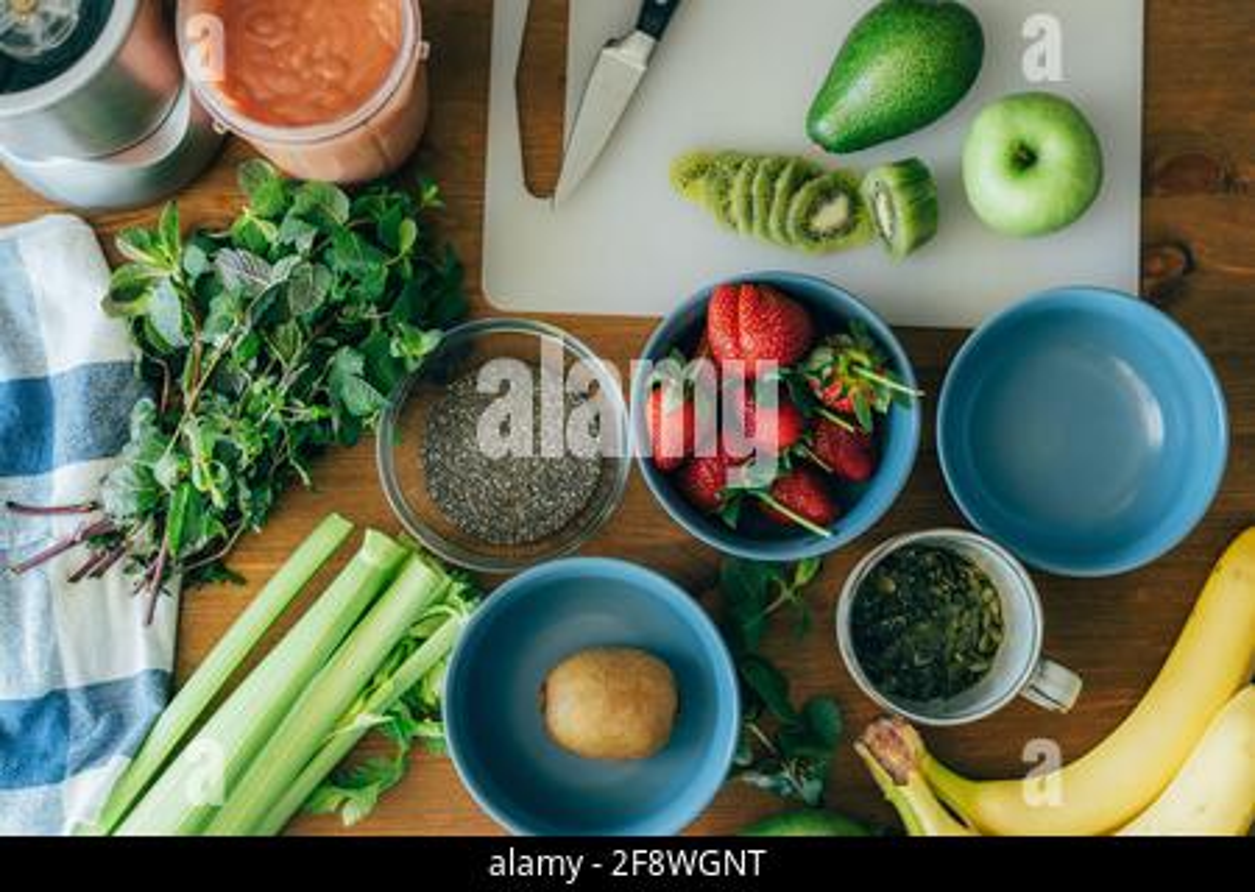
Physically, the bunch of fresh herbs at (x=257, y=358) is about 243 mm in length.
Edge to edge, the large blue bowl at (x=517, y=720) spans 147 mm.
Looking through the camera, the white mug is about 1037 mm away.
